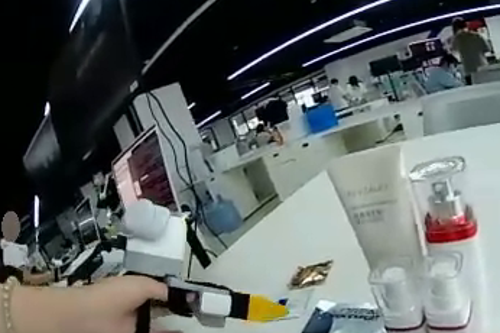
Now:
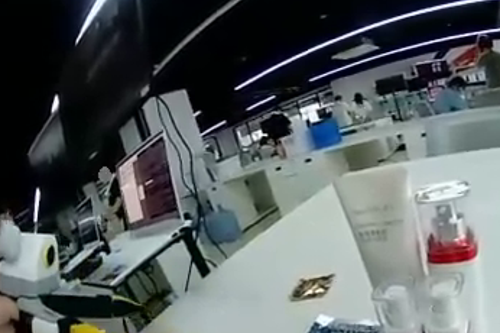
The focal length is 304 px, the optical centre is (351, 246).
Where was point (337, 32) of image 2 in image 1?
[328, 16]
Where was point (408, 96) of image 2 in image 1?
[403, 76]
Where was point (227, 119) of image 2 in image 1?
[222, 109]
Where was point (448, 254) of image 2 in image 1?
[447, 232]
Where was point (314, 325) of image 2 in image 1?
[315, 310]
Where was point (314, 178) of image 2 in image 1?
[312, 163]
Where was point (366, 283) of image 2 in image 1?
[364, 266]
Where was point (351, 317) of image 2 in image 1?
[353, 301]
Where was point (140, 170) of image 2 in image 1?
[135, 166]
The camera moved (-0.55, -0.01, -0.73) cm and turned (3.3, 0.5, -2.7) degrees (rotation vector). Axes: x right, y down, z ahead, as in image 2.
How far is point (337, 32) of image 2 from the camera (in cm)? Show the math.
Same point in image 1: (328, 16)
Lens distortion: too large to triangulate
Depth by eye ≈ 396.1 cm
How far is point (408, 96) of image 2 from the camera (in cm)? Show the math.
Same point in image 1: (403, 76)
Lens distortion: too large to triangulate
Depth by eye ≈ 465.4 cm
